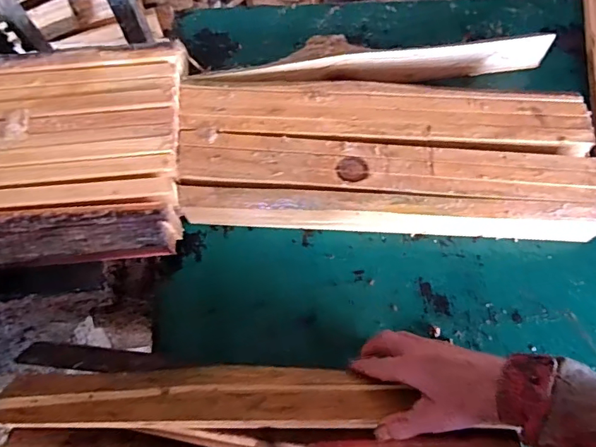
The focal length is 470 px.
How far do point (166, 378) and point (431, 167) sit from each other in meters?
0.365

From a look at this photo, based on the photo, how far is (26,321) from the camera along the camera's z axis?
1.939ft

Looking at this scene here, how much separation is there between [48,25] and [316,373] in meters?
0.941

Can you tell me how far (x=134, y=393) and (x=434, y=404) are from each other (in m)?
0.282

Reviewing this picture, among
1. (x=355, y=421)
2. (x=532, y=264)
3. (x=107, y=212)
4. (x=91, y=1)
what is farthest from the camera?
(x=91, y=1)

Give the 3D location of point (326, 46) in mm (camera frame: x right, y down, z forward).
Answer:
(38, -235, 621)

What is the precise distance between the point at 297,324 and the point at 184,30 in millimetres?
472

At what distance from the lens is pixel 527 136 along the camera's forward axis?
0.553 metres

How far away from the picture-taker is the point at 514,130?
0.556 m

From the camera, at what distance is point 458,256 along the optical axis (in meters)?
0.576

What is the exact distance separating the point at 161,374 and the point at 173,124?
0.282 m

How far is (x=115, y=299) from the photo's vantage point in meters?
0.587

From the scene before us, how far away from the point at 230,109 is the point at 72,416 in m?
0.370

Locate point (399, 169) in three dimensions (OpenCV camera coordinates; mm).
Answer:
(119, -63, 540)

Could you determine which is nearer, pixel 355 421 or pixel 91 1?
pixel 355 421

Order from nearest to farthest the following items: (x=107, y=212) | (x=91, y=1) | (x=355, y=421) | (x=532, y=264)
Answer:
(x=355, y=421), (x=107, y=212), (x=532, y=264), (x=91, y=1)

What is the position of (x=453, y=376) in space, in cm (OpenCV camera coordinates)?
(13.2, 13.0, 39.0)

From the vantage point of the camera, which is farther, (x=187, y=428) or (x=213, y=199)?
(x=213, y=199)

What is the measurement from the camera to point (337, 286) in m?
0.569

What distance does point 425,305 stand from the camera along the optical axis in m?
0.557

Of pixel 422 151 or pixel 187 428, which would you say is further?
pixel 422 151

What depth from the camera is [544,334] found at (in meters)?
0.535

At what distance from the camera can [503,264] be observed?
566 millimetres
